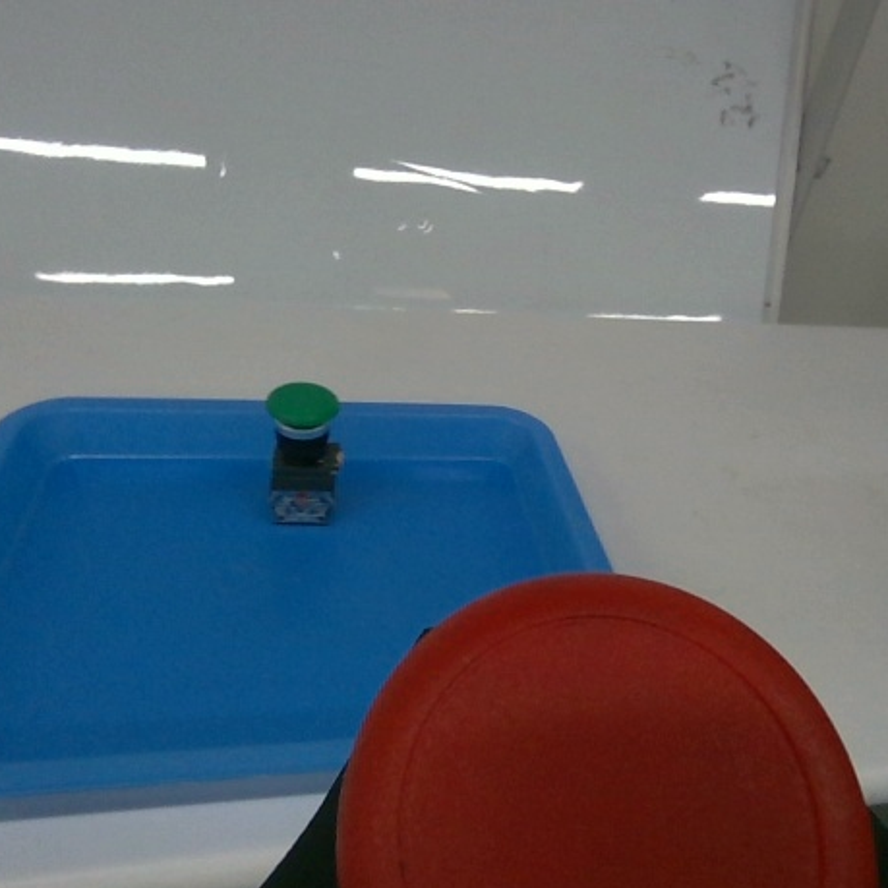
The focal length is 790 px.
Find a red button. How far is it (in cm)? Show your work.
Position in the image: (608, 774)
Edges: (353, 750), (846, 750)
Size in the image = 846 - 353 = 493 px
True size ≈ 4.1 cm
Distance from the camera = focal length · true size / size in the image = 790 · 4.1 / 493 = 6.6 cm
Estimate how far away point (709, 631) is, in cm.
6.6
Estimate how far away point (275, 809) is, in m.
0.316
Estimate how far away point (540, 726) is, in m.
0.069
